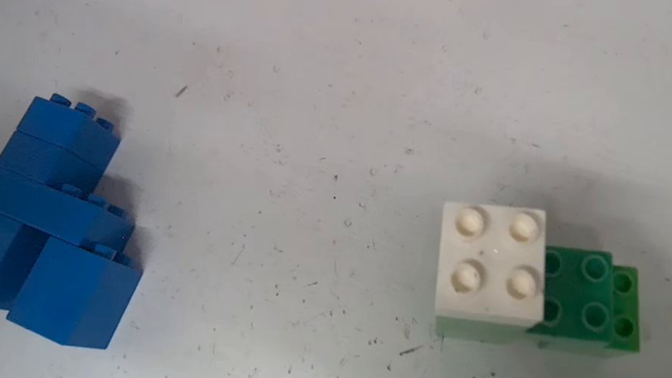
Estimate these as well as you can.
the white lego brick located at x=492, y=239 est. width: 1.2 inches
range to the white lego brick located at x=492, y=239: 6.1 inches
